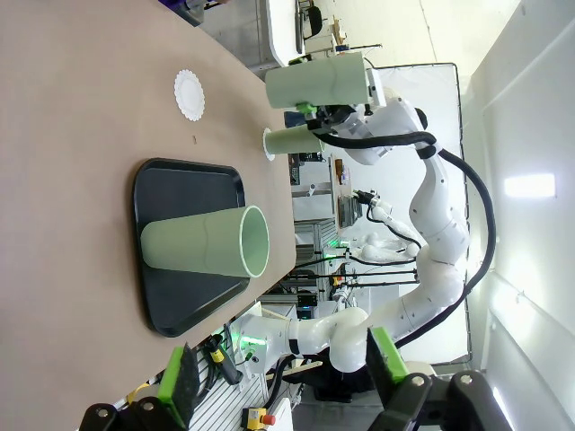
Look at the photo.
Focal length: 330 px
camera distance: the spot at x=561, y=231 less than the spot at x=526, y=367? True or false?
=> true
Can you tell me whether the spot at x=64, y=65 or the spot at x=239, y=122 is closer to the camera?
=> the spot at x=64, y=65
Along the viewing direction, how far away is the spot at x=86, y=338? Round it.
=> 0.3 metres
What is the direct line distance between the spot at x=86, y=338 and the spot at x=526, y=367? Round it.
=> 3.7 metres
What's the distance to the spot at x=405, y=87 from the camera position? Round it.
=> 3.1 metres
How much distance lies between the spot at x=458, y=354 and the spot at x=64, y=65, point to point? Round it.
=> 4.1 metres
What's the length of the vector from the spot at x=239, y=122 to the spot at x=561, y=231? Round it.
=> 2.8 metres
